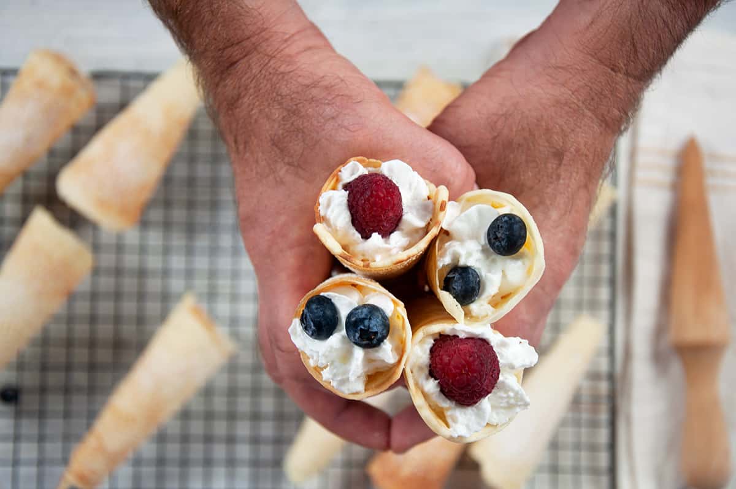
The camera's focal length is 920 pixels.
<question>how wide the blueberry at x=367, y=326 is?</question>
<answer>approximately 1.4 centimeters</answer>
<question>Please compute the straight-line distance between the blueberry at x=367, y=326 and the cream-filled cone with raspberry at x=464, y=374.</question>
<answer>approximately 3.3 centimeters</answer>
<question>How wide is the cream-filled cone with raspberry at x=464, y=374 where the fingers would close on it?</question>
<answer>approximately 4.9 centimeters</answer>
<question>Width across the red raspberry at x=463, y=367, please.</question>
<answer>approximately 2.1 centimeters</answer>
